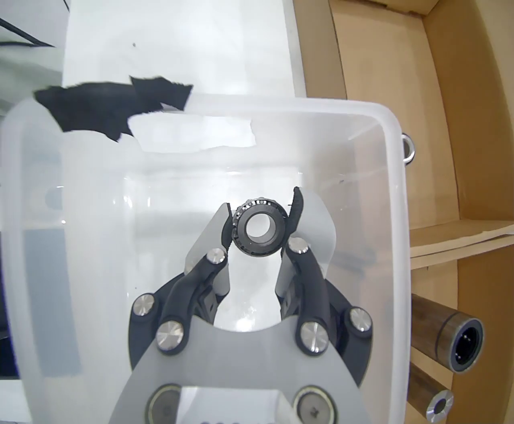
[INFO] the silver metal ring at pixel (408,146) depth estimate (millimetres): 198
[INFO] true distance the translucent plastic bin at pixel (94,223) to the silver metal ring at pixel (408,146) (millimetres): 321
